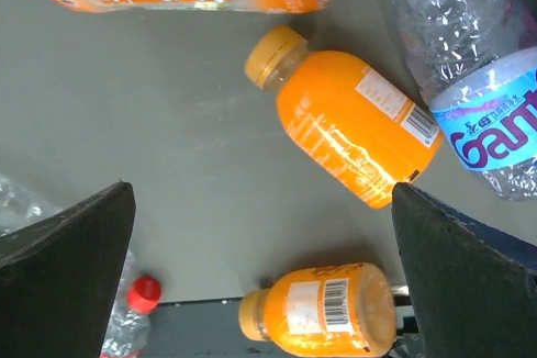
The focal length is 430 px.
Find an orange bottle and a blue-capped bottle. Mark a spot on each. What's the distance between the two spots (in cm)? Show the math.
Orange bottle: pixel (365, 132), depth ~ 23.1 cm
Blue-capped bottle: pixel (496, 91), depth ~ 20.0 cm
Offset across the image ~ 5.9 cm
Depth offset = 23.1 - 20.0 = 3.1 cm
Distance = sqrt(offset across the image**2 + depth offset**2) = sqrt(5.9**2 + 3.1**2) = 6.7 cm
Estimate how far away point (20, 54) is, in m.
0.346
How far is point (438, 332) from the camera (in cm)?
10.8
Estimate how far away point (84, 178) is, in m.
0.383
